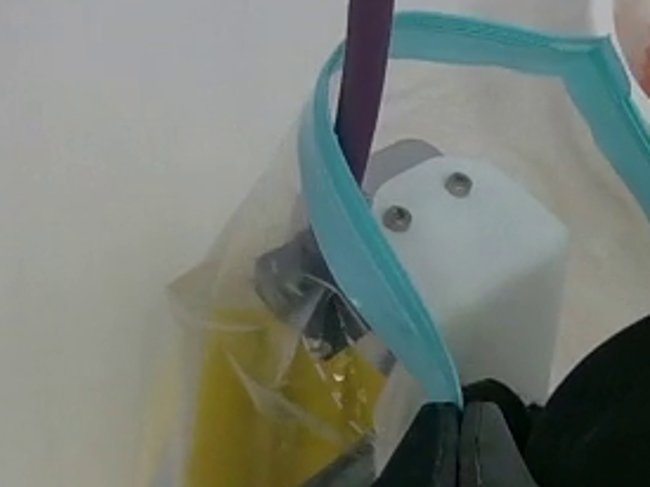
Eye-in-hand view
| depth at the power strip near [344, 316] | Power strip not found. |
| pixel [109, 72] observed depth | 44.2 centimetres. |
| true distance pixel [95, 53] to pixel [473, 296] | 31.1 centimetres. |
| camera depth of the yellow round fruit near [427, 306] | Yellow round fruit not visible. |
